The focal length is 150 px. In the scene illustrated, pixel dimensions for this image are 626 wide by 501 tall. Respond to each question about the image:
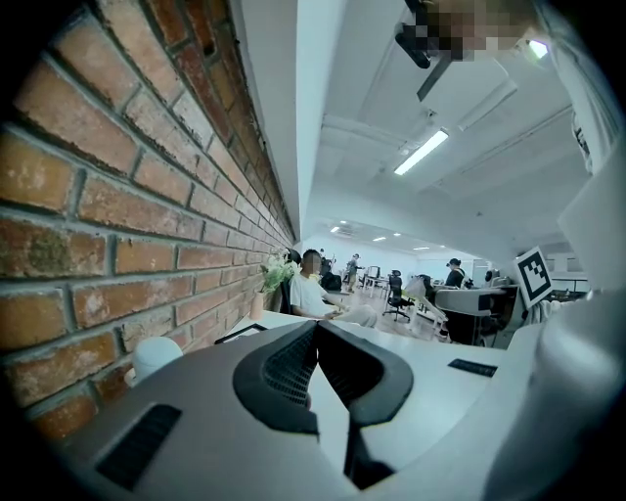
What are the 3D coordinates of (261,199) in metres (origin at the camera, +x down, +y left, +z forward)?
(-0.221, 0.226, 0.609)

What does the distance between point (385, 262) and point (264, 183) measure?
464.0 cm

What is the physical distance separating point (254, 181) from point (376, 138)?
2.00 metres

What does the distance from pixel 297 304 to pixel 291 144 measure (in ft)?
3.80

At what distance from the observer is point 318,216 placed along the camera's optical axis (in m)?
3.26

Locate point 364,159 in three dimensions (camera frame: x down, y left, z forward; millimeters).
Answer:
(-1652, -939, 2399)

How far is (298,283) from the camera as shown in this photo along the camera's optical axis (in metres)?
1.31

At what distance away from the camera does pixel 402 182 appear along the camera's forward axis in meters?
2.87

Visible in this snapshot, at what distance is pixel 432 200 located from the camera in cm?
319.1

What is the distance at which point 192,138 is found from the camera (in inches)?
6.77

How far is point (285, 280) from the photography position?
1.22 m

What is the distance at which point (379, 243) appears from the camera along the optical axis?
4363 mm

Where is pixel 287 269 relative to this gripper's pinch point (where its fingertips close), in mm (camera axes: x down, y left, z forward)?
(38, 127, 553)

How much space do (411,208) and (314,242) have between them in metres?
2.83

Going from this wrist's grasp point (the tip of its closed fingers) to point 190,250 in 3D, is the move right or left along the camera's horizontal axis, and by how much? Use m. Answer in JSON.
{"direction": "left", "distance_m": 0.251}

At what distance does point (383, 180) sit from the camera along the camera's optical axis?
9.957 feet

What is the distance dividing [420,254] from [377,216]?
8.265ft

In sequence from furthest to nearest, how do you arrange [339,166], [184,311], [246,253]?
[339,166], [246,253], [184,311]

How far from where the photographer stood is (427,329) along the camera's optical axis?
248.0 centimetres

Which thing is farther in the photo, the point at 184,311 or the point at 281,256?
the point at 281,256

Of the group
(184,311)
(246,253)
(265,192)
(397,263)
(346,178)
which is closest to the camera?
(184,311)

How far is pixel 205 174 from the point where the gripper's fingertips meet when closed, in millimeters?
331

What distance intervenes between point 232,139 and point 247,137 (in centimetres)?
8.7

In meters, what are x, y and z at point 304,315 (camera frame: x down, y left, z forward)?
(0.555, 0.072, 1.180)

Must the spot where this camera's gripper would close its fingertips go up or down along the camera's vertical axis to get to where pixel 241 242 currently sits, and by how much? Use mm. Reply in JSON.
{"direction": "up", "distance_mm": 80}

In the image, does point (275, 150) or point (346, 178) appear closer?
point (275, 150)

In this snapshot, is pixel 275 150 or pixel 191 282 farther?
pixel 275 150
